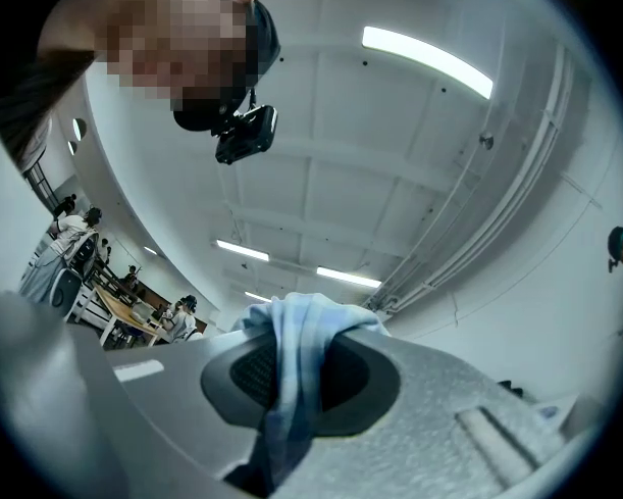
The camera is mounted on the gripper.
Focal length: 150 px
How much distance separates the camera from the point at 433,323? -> 230cm
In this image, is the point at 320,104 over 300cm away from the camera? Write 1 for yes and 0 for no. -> 0
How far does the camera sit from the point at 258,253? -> 273cm
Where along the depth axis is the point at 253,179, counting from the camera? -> 264cm
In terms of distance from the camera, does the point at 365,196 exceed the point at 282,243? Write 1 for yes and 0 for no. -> 0
